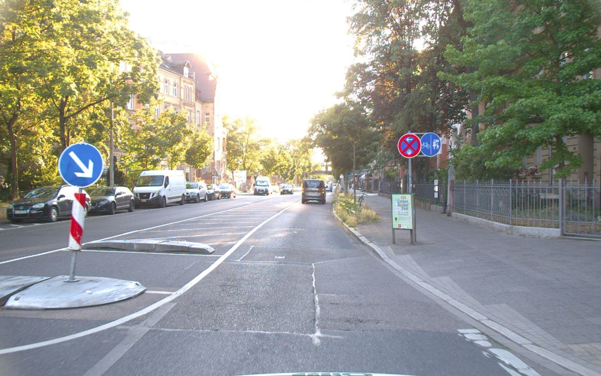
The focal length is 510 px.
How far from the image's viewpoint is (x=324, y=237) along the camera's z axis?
1614 centimetres

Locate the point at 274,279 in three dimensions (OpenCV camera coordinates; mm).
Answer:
(-544, 1595, 8920)

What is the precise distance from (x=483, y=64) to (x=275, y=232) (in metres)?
8.55

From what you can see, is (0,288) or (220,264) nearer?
(0,288)

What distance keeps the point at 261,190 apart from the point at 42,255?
202 feet

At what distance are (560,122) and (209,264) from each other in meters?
9.58

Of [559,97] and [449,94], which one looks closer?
[559,97]

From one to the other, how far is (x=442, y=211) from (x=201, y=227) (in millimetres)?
10965

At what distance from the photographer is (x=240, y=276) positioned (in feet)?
29.8

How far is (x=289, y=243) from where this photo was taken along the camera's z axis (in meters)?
14.2

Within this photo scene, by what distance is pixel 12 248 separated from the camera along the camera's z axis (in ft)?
42.4

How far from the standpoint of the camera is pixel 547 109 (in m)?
15.0

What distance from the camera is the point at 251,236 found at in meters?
15.7

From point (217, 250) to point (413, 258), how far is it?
15.7ft

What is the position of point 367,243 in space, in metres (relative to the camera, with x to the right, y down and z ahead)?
(1.77, 1.58, 14.30)

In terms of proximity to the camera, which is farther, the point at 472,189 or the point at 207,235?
the point at 472,189

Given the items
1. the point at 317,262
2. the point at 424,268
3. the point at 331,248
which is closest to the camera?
the point at 424,268

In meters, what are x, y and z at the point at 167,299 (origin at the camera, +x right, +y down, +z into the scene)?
(-1.95, 1.54, 7.12)

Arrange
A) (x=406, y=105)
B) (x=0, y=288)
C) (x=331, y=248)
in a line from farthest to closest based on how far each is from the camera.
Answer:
(x=406, y=105) > (x=331, y=248) > (x=0, y=288)

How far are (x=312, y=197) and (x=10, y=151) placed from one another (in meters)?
21.0

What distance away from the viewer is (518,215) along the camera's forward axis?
17.0 m

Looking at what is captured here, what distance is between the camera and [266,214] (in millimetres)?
27462

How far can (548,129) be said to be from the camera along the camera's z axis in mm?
14447
